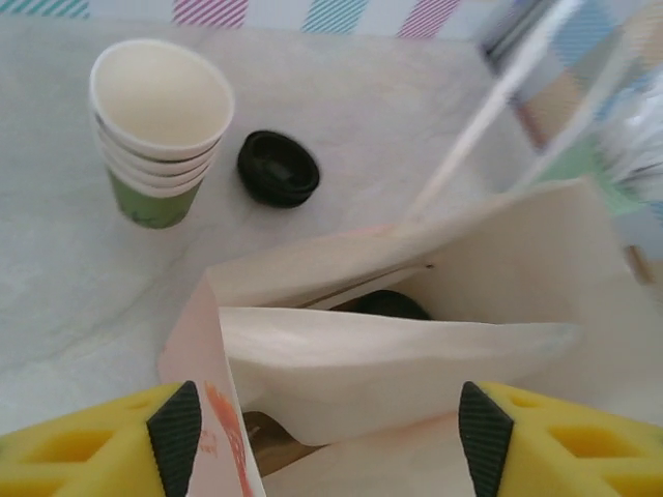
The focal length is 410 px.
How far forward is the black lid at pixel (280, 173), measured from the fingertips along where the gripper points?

36.4cm

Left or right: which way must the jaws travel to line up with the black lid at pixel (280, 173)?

Left

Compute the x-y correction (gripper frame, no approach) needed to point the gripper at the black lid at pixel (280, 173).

Left 4.9cm; down 4.7cm

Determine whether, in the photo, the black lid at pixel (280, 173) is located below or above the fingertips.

Above

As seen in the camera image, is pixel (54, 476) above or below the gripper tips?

Below

